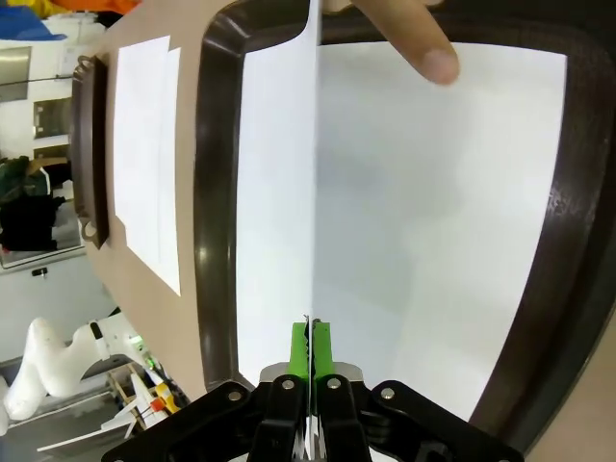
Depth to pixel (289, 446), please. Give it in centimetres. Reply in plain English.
The distance from the camera to pixel (289, 446) is 7.3 cm.
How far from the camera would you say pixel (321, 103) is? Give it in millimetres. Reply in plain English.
Relative to the camera, pixel (321, 103) sits at a depth of 198 mm.
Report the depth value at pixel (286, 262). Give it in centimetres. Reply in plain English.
The camera sees pixel (286, 262) at a depth of 24.8 cm.
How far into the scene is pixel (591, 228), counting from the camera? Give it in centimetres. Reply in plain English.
From the viewpoint of this photo, pixel (591, 228) is 11.0 cm away.
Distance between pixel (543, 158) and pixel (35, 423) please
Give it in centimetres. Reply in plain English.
The vector from pixel (543, 158) to pixel (35, 423) has a length of 437.9 cm.
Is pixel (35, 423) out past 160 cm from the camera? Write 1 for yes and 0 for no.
1
